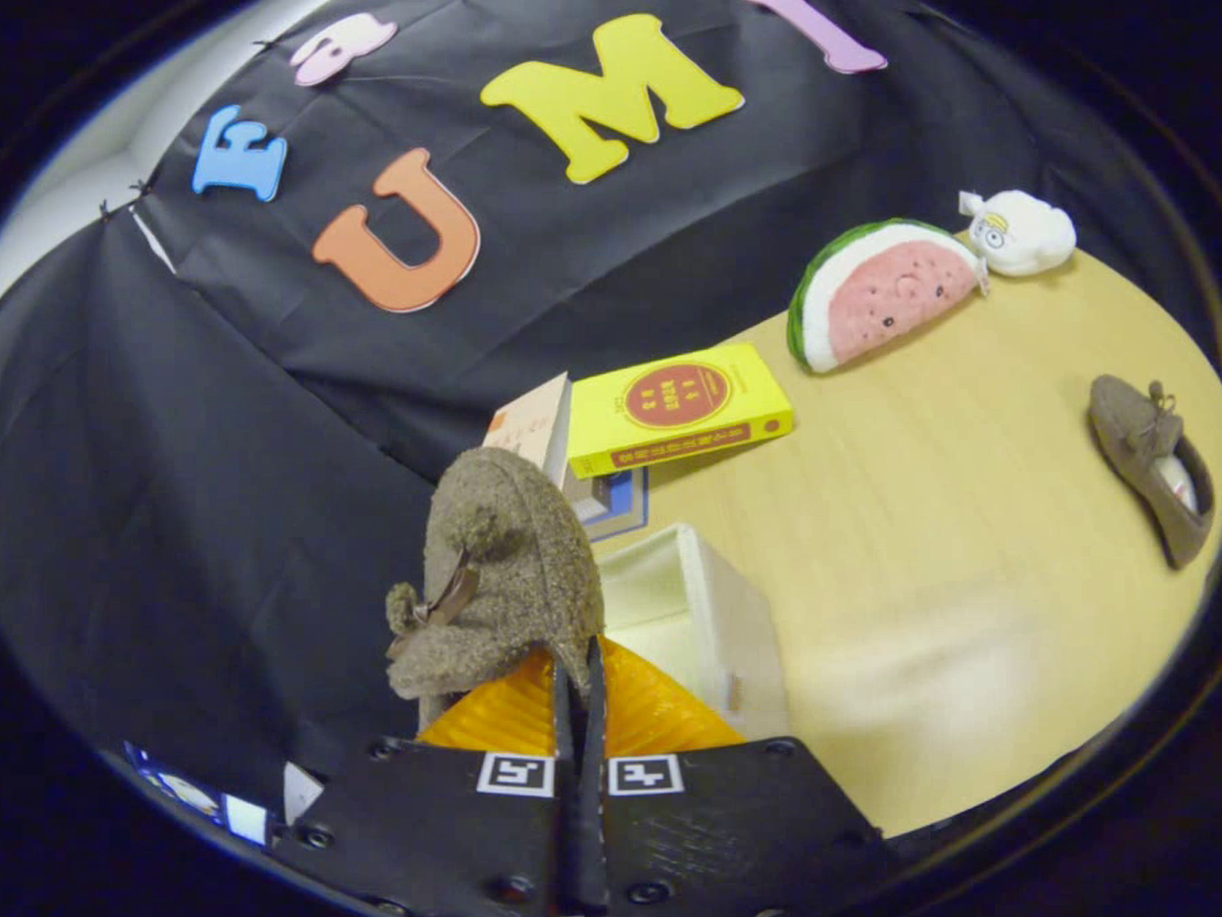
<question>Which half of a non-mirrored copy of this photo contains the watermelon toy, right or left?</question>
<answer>Right</answer>
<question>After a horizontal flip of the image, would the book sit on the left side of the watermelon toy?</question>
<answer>No</answer>
